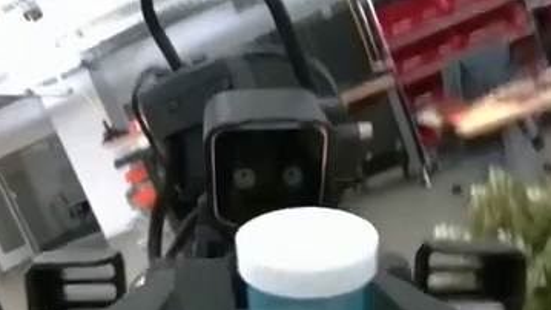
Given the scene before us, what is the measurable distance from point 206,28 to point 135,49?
0.81 m

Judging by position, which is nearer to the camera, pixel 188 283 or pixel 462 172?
pixel 188 283

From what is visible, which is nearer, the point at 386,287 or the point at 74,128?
the point at 386,287

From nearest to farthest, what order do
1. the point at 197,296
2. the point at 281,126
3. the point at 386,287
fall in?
the point at 386,287 → the point at 197,296 → the point at 281,126

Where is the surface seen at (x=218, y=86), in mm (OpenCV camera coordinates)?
(-29, -33, 246)

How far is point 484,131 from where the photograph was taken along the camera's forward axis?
90.62 inches

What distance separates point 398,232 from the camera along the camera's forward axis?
3502 millimetres

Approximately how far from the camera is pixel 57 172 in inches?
197.07

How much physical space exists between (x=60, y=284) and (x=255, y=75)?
13.6 cm

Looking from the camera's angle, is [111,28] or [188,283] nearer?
[188,283]

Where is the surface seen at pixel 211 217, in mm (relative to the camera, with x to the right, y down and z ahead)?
(-27, 25, 199)

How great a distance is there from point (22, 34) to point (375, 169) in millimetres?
3484

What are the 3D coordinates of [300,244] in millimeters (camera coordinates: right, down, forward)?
(4, 17, 91)

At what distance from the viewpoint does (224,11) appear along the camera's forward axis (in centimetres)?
495.7

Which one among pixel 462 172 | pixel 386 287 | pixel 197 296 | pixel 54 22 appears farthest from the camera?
pixel 54 22

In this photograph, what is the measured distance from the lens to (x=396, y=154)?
14.976 ft

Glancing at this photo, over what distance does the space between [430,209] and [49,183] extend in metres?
3.72

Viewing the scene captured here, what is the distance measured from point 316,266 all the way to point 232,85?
17.5cm

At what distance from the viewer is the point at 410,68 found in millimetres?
4424

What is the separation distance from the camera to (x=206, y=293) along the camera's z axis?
156 millimetres

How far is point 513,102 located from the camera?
2.43 m

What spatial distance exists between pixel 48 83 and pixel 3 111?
0.54 metres

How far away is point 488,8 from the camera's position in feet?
14.15
